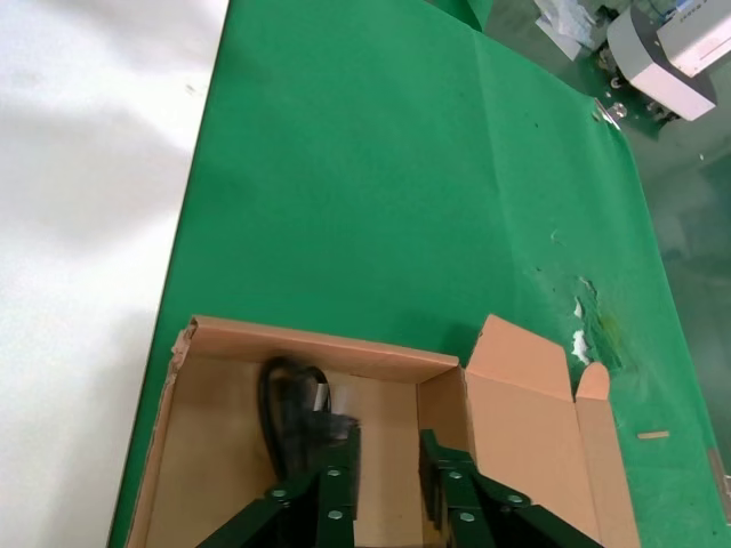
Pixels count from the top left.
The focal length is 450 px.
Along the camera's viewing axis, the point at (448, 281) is 0.397 m out.
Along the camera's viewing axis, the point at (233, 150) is 0.343 m out.
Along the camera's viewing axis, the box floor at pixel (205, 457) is 0.253 m out.
